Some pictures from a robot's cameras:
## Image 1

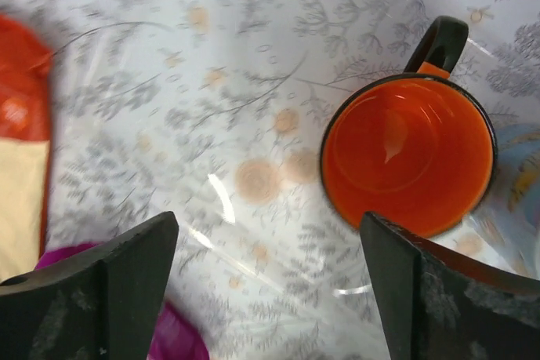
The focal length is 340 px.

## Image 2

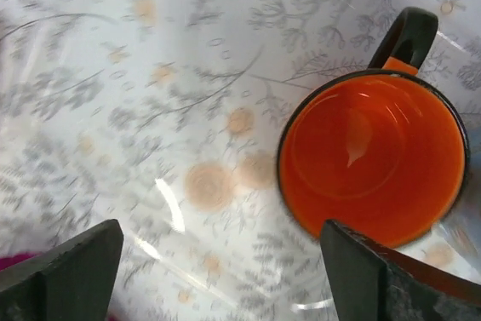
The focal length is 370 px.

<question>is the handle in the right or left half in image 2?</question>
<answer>right</answer>
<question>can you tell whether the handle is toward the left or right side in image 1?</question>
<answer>right</answer>
